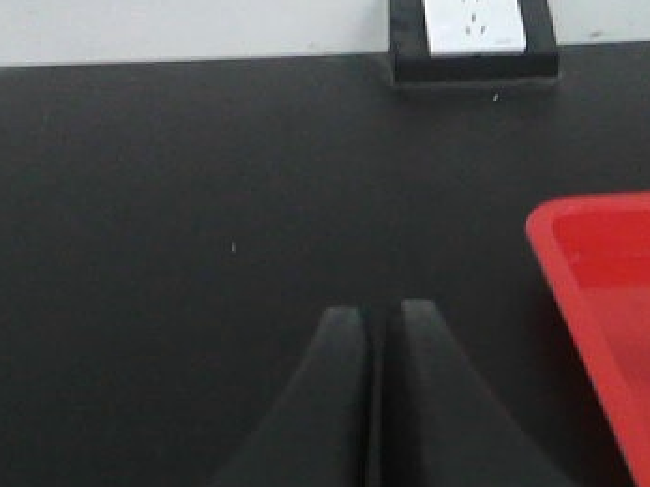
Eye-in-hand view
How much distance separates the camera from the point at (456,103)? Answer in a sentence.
In camera coordinates, the point at (456,103) has a depth of 759 mm.
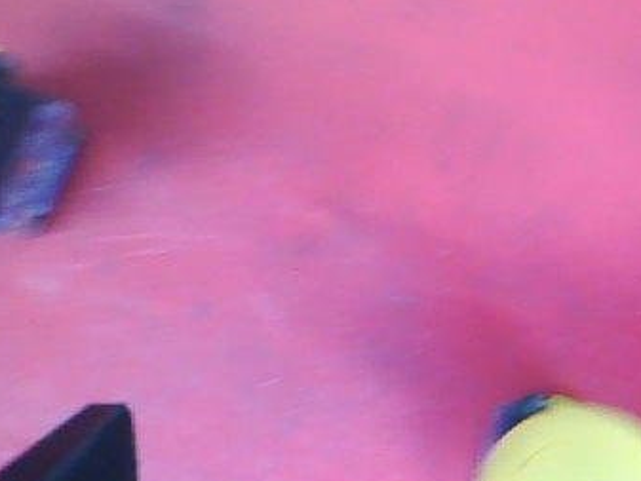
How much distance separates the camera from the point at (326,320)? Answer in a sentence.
In camera coordinates, the point at (326,320) has a depth of 249 mm.
